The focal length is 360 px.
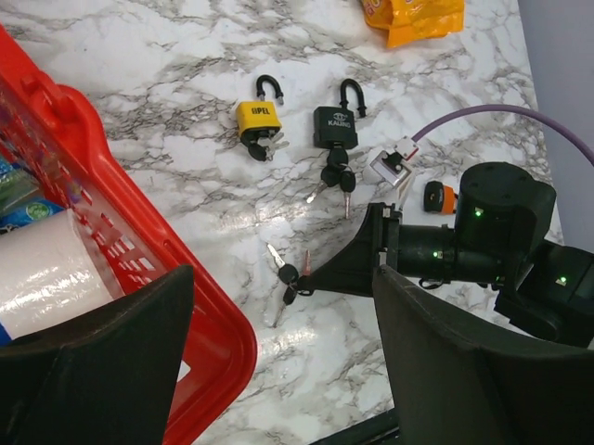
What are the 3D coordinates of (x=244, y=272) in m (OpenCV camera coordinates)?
(-0.064, 0.052, 0.421)

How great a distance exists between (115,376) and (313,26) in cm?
51.8

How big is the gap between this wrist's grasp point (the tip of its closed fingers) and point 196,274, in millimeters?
45

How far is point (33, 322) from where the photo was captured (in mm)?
240

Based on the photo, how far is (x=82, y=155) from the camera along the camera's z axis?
15.2 cm

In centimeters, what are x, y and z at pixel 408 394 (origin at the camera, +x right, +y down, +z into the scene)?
(3.1, 4.7, 10.2)

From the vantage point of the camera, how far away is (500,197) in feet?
0.973

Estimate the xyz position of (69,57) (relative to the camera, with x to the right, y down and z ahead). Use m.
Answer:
(-0.236, -0.173, 0.368)

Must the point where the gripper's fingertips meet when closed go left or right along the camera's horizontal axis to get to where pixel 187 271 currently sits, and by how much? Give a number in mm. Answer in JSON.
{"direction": "left", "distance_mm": 37}

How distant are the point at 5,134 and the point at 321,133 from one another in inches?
12.34

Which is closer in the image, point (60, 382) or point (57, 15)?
point (60, 382)

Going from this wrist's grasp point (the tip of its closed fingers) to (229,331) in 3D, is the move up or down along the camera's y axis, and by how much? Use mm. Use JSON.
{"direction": "down", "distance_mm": 31}

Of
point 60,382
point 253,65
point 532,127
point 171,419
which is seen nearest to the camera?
point 60,382

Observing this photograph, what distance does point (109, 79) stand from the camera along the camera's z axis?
15.02 inches

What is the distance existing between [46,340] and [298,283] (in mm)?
370

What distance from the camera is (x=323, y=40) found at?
1.638 ft

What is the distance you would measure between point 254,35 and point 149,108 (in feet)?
0.549

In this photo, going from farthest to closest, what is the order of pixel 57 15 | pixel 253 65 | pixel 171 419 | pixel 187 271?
pixel 253 65, pixel 57 15, pixel 171 419, pixel 187 271

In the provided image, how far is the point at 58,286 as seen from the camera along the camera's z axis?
0.248 meters

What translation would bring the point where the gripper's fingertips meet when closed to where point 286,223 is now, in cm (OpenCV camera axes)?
(-1.0, -2.3, 29.9)

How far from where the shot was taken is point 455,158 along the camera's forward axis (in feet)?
1.902

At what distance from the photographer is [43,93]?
0.147 metres

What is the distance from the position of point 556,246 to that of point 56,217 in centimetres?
42.5

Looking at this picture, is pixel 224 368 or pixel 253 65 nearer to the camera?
pixel 224 368

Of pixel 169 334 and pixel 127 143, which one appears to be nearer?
pixel 169 334

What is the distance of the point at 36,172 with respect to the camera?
0.985ft

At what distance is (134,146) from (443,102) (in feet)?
1.532
